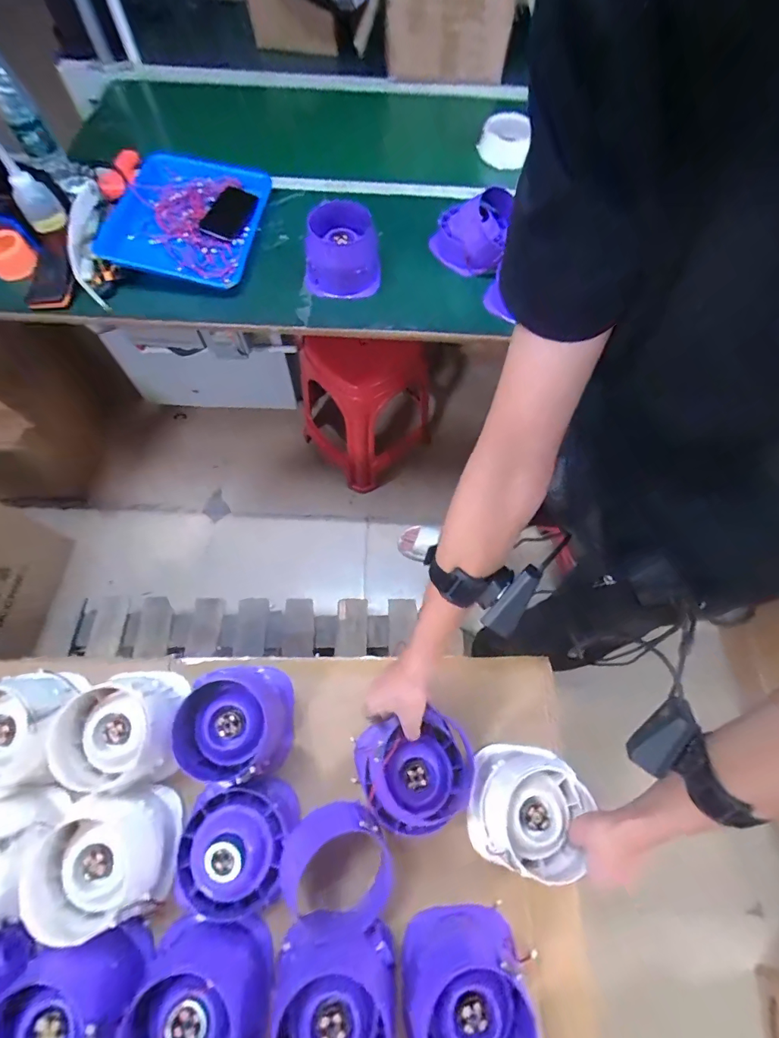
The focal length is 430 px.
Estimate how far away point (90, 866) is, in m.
0.474
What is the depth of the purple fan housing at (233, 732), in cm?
56.0
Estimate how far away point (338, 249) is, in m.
0.727
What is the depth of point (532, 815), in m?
0.491
